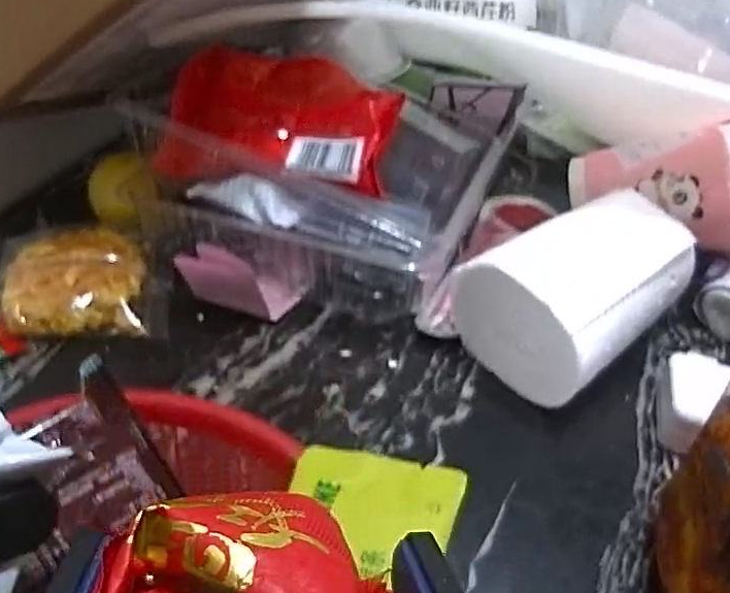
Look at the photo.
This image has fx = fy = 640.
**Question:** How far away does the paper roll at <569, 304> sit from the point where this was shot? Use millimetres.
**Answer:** 272 millimetres

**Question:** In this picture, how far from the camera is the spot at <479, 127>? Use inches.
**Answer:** 16 inches

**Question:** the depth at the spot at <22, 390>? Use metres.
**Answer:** 0.29 metres

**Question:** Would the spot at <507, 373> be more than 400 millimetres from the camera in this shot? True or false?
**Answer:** False

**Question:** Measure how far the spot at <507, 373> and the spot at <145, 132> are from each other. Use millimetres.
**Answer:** 239 millimetres

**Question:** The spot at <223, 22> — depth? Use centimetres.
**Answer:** 34 centimetres

